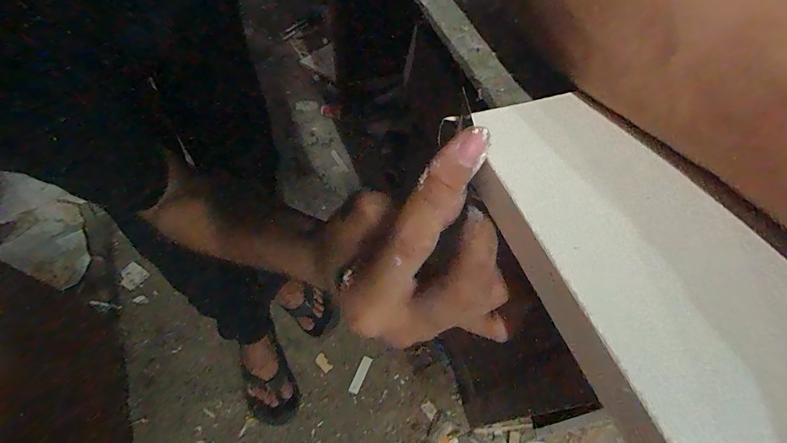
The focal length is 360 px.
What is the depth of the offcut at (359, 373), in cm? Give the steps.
Endpoints: (368, 356), (352, 394)
Real span: about 9.7 cm
Apparent span = sqrt((368 - 352)^2 + (394 - 356)^2) = 41 px
Depth = focal length * real span / apparent span = 360 * 9.7 / 41 = 85.2 cm
